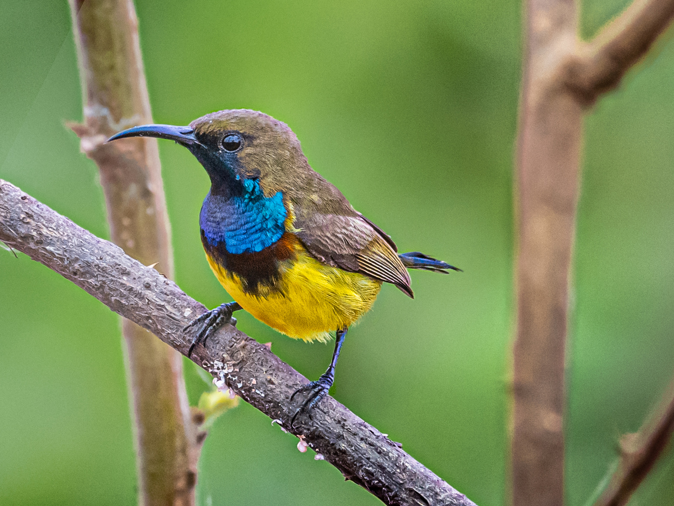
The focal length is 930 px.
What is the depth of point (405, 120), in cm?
28.2
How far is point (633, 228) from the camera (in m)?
0.28
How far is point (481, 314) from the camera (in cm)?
29.8
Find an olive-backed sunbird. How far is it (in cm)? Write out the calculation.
Location: (283, 235)
Endpoints: (193, 121), (354, 321)
Span in pixels = √((354 - 193)² + (321 - 121)²) = 257 px
Actual span ≈ 6.2 cm
Distance from the camera = focal length · actual span / span in pixels = 930 · 6.2 / 257 = 22.4 cm
